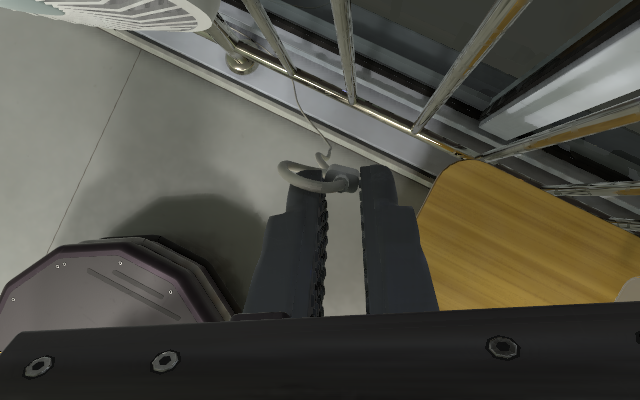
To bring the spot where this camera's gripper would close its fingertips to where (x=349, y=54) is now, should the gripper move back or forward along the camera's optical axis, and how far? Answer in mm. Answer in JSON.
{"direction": "forward", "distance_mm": 400}

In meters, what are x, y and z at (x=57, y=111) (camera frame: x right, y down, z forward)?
(-0.675, -0.228, 1.211)

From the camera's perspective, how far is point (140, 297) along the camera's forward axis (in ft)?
3.022

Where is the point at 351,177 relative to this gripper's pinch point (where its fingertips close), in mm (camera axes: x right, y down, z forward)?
(2, -5, -9)

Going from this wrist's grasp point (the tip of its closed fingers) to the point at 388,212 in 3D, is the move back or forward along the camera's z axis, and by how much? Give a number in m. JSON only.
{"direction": "back", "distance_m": 0.036}

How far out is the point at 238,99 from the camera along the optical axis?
1165mm

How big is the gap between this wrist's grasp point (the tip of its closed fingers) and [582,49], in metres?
0.427

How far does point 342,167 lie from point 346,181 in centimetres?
1.6

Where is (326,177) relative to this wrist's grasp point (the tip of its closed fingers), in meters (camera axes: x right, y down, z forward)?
(-0.006, -0.005, -0.007)

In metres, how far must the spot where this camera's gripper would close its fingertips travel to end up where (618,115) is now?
0.310

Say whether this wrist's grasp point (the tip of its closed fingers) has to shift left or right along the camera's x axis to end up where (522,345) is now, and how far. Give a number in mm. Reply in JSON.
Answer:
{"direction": "right", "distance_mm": 21}

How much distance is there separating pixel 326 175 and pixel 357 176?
10 millimetres

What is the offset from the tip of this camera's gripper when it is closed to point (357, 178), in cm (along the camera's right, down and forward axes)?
(0.4, -0.5, -0.8)

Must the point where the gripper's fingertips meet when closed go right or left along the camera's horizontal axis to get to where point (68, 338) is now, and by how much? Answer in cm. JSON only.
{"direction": "left", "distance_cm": 5.1}

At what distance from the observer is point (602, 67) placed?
46.2cm

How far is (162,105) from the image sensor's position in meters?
1.184

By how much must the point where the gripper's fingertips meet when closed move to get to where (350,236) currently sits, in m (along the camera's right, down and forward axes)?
(0.066, 0.091, 0.978)

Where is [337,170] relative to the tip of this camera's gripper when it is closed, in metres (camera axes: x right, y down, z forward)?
(-0.002, -0.007, -0.007)

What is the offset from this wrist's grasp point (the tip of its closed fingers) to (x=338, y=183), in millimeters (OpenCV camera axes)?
(-2, -3, -18)
